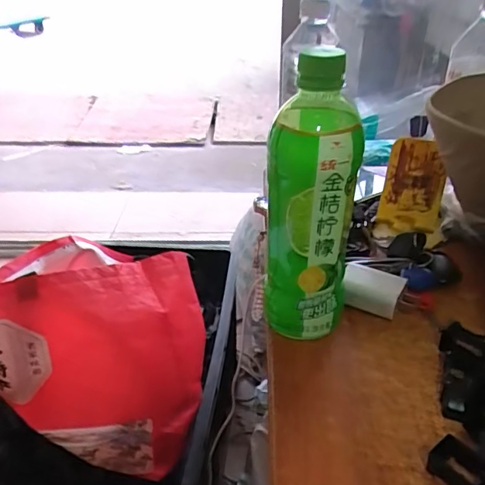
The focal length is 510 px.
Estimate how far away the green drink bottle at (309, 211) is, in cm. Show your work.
Edge pixels: (316, 46), (313, 338)
Actual size ≈ 21.1 cm
Size in the image = √((316 − 313)² + (338 − 46)²) = 292 px
Depth = focal length × actual size / size in the image = 510 × 21.1 / 292 = 36.9 cm
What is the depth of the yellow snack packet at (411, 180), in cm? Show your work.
Edge pixels: (421, 138), (401, 233)
Actual size ≈ 9.7 cm
Size in the image = √((421 − 401)² + (233 − 138)²) = 97 px
Depth = focal length × actual size / size in the image = 510 × 9.7 / 97 = 51.0 cm
